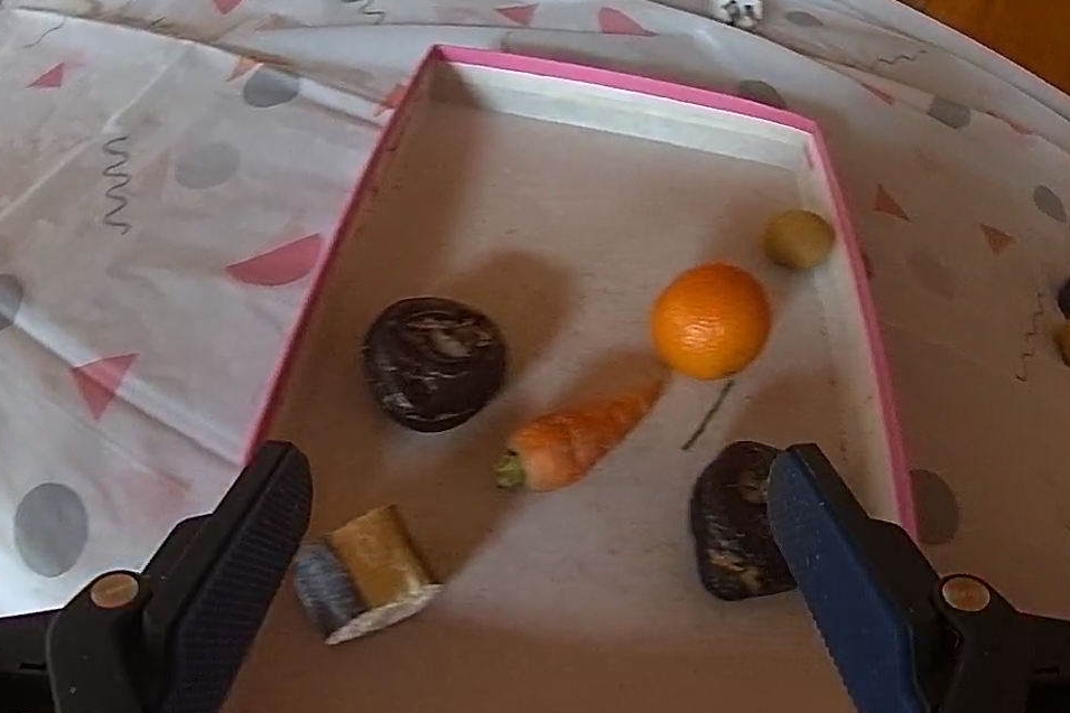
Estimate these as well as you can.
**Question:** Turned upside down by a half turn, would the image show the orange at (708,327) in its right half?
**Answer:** no

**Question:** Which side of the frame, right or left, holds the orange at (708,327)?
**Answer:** right

